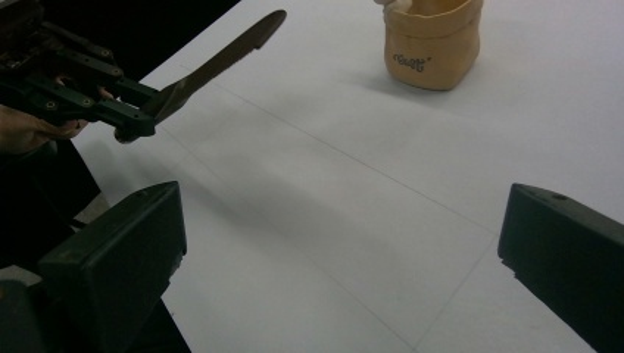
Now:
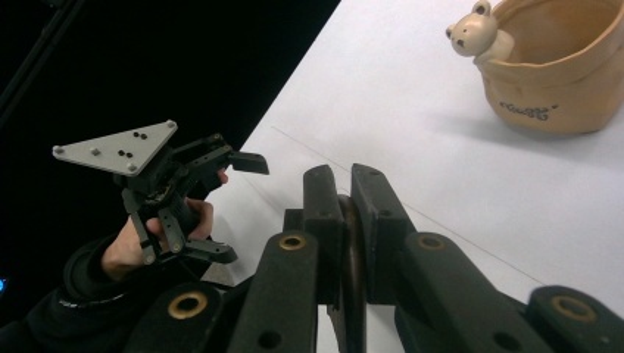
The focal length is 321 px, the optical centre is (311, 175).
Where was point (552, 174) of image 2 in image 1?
[419, 115]
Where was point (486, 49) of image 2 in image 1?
[392, 1]
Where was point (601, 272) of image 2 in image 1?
[438, 175]
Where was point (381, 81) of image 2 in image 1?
[299, 41]
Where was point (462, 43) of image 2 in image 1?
out of view
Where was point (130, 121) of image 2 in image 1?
out of view
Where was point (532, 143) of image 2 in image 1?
[408, 95]
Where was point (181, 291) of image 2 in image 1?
on the gripper
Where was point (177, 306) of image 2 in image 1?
on the gripper
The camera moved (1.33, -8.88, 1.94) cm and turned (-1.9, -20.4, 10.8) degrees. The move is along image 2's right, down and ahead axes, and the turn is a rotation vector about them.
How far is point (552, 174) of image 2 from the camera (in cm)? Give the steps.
In image 1: (419, 115)
Lens distortion: small
With the camera's turn undone = (419, 115) rotated by (1.9, 20.4, -10.8) degrees = (553, 54)
Parallax in y = 54 - 174 = -120 px
Pixels from centre = 54 - 175 = -121 px
Depth = (focal length × move down - pixels from centre × move ahead) / parallax = (321 × (-8.88) - (-121) × 1.94) / (-120) = (-2850.48 - (-234.74)) / (-120) = -2615.74 / (-120) = 21.8 cm
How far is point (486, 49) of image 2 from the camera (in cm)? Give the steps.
In image 1: (392, 1)
Lens distortion: small
With the camera's turn undone = (392, 1) rotated by (1.9, 20.4, -10.8) degrees = (490, -68)
Parallax in y = -68 - 49 = -117 px
Pixels from centre = -68 - 175 = -243 px
Depth = (focal length × move down - pixels from centre × move ahead) / parallax = (321 × (-8.88) - (-243) × 1.94) / (-117) = (-2850.48 - (-471.42)) / (-117) = -2379.06 / (-117) = 20.3 cm
